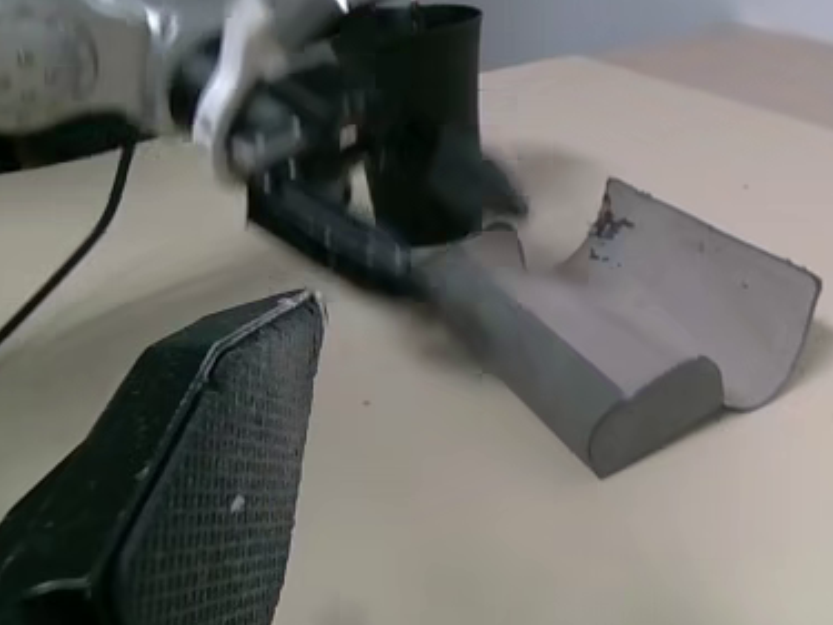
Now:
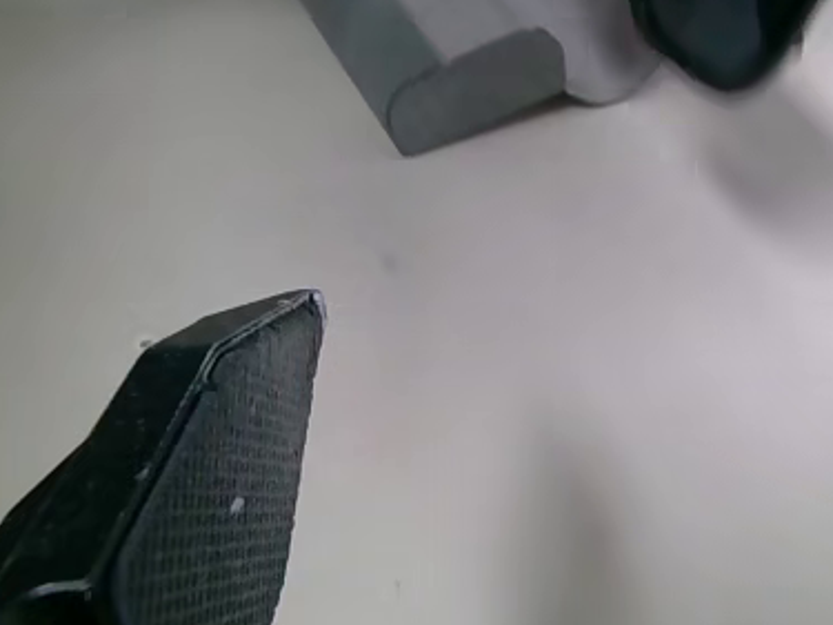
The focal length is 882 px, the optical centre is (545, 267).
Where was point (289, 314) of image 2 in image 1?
on the gripper
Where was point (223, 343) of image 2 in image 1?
on the gripper
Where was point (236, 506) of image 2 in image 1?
on the gripper
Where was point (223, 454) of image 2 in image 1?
on the gripper
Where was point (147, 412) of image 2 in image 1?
on the gripper
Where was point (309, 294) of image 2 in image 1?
on the gripper
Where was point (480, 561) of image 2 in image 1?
out of view
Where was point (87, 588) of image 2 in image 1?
on the gripper
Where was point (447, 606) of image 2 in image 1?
out of view
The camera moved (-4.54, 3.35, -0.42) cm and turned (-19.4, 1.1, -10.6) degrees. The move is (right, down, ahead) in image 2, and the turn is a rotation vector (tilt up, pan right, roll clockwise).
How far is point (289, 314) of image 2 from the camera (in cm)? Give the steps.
In image 1: it moves with the camera, so can't triangulate
Depth by eye: about 9.3 cm
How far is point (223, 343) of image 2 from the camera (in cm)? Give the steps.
In image 1: it moves with the camera, so can't triangulate
Depth by eye: about 7.7 cm
